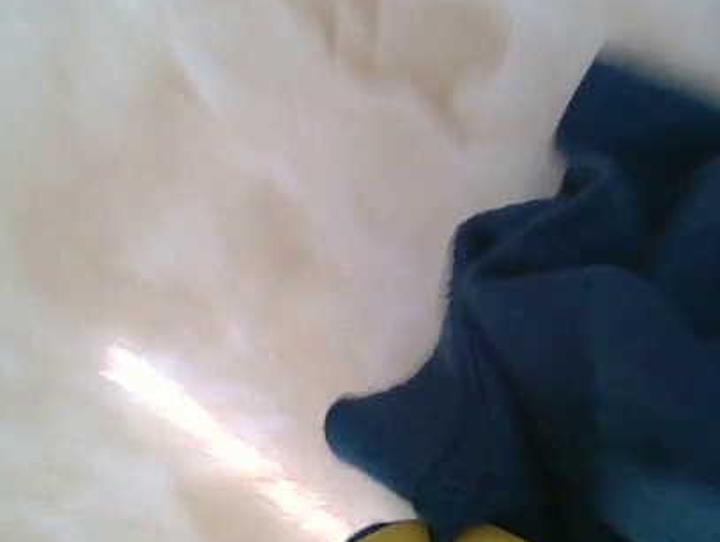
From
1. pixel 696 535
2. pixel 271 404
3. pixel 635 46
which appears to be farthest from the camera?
pixel 271 404

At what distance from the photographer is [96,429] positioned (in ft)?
0.562

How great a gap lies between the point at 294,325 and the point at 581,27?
88 mm

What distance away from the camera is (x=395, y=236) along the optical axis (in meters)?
0.152

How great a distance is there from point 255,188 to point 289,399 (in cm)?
4.8

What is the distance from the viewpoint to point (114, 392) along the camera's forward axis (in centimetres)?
17.0

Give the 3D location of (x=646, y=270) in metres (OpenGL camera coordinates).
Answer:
(0.052, 0.000, -0.121)

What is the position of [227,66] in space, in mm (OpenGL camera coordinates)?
(-29, 46, -162)

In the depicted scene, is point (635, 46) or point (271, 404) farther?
point (271, 404)

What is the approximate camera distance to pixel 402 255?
151 millimetres

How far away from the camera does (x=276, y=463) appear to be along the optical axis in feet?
0.524

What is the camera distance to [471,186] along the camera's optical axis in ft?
0.483

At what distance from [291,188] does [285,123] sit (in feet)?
0.047

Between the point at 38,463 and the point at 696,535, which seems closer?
the point at 696,535

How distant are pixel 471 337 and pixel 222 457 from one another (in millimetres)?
79

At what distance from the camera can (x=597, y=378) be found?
0.324 ft

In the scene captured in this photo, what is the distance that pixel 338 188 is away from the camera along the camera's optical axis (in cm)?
15.5

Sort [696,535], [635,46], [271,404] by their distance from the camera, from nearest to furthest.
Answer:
[696,535] < [635,46] < [271,404]

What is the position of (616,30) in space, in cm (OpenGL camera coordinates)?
(5.2, 4.9, -13.9)

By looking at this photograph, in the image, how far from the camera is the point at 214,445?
16.4 cm

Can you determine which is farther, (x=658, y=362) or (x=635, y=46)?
(x=635, y=46)

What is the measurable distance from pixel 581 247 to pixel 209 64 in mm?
94

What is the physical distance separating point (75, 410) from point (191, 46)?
8.9 cm
